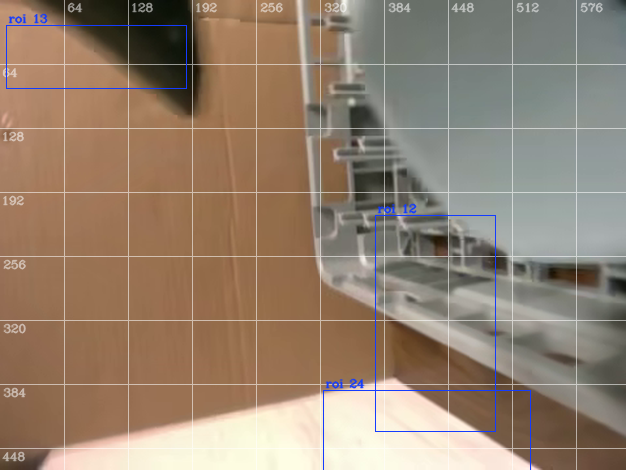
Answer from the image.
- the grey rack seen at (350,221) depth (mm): 405
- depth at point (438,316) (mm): 227
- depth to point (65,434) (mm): 392
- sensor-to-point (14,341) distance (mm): 381
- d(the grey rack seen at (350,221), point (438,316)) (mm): 189
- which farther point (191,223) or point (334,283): point (191,223)
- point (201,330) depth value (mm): 430
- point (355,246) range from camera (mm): 408
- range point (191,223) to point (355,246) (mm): 165
